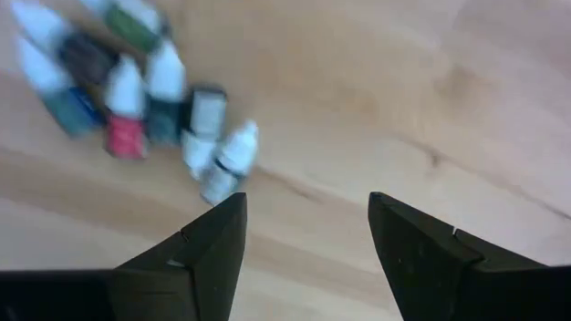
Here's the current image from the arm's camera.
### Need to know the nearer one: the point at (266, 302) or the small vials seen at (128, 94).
Should be the small vials seen at (128, 94).

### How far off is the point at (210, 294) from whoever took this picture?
Approximately 6.6 cm.

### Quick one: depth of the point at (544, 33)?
14.3 cm.

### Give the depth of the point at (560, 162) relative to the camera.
The camera is 16.8 cm from the point at (560, 162).

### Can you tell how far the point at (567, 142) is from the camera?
It's 16.4 cm away.

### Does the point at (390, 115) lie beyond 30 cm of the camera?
no

